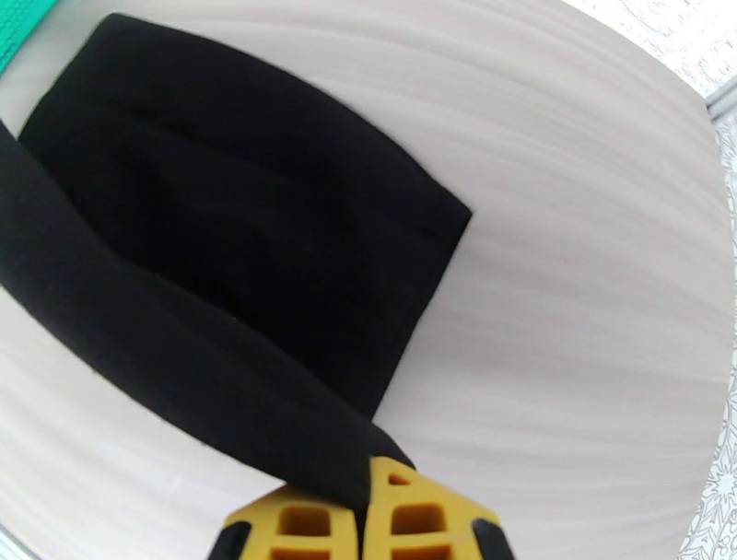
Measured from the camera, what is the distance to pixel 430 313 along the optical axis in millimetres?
228

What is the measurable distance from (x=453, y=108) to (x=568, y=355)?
19.1cm

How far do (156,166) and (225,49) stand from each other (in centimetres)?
11.2

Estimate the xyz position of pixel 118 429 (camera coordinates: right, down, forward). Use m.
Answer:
(-0.160, 0.095, 0.200)

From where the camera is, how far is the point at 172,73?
0.243 meters

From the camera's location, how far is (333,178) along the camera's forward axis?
23.6cm

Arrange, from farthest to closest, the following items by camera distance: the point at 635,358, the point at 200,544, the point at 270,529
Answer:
1. the point at 635,358
2. the point at 200,544
3. the point at 270,529

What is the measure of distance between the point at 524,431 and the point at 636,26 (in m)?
0.492

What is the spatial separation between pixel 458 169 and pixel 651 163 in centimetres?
21.2

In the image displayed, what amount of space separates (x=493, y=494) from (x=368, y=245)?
0.179 m

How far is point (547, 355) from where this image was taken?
0.230 m

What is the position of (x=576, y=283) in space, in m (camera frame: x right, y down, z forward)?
(0.148, -0.001, 0.240)

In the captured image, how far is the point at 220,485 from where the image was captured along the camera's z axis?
0.659ft

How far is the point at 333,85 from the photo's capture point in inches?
9.86

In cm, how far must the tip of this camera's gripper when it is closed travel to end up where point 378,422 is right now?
12.8

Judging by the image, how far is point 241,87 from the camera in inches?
9.56

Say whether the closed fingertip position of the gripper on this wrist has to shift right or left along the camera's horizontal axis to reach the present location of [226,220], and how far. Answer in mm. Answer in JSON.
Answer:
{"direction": "left", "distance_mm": 87}

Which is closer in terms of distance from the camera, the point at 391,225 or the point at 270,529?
the point at 270,529

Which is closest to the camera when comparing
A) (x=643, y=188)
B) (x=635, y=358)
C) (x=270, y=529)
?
(x=270, y=529)

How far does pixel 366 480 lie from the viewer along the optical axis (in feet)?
0.247

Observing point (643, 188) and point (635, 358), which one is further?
point (643, 188)

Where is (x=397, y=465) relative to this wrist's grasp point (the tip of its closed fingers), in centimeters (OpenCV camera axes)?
(0.6, -0.7, -0.7)

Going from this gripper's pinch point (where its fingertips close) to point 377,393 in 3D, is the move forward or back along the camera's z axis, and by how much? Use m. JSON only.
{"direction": "forward", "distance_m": 0.127}

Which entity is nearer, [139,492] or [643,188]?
[139,492]

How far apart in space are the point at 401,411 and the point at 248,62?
0.267 m

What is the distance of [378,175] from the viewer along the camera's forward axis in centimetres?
23.8

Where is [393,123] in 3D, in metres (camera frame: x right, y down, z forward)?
(0.020, -0.110, 0.248)
